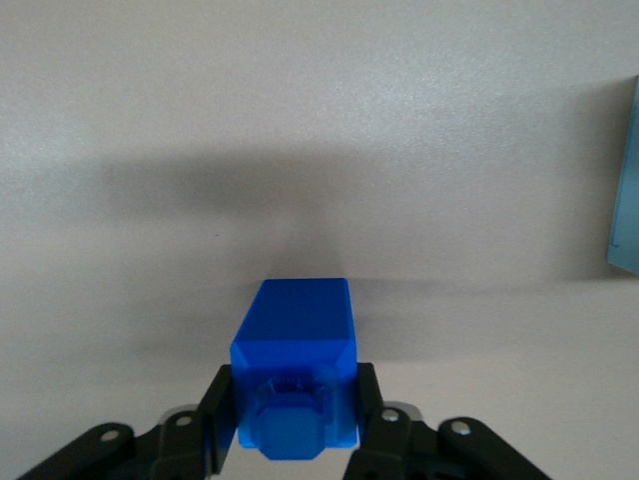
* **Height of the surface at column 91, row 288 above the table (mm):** 0
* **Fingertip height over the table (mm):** 56
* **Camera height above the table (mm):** 194
